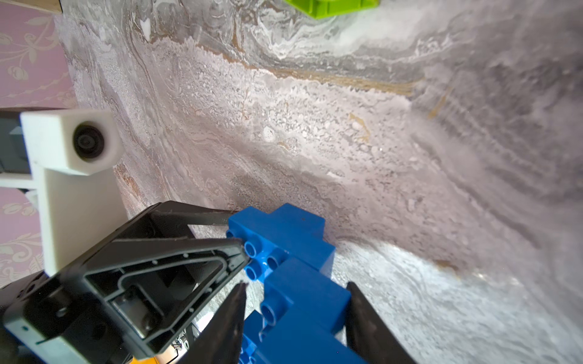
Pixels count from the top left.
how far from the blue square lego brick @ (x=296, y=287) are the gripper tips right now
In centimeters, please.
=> 1.4
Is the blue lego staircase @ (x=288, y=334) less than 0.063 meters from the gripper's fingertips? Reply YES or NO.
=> YES
